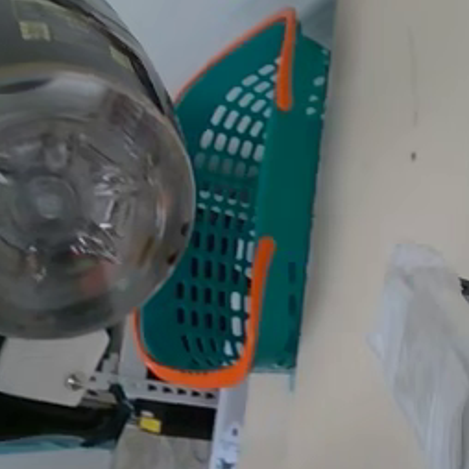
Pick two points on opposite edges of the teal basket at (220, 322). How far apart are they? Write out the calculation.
Physical size: about 38.9 cm
Edges: (211, 388), (250, 33)
Apparent size = sqrt((250 - 211)^2 + (388 - 33)^2) = 357 px
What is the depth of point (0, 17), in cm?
15.0
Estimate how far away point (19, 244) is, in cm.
15.0
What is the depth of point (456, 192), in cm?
54.0
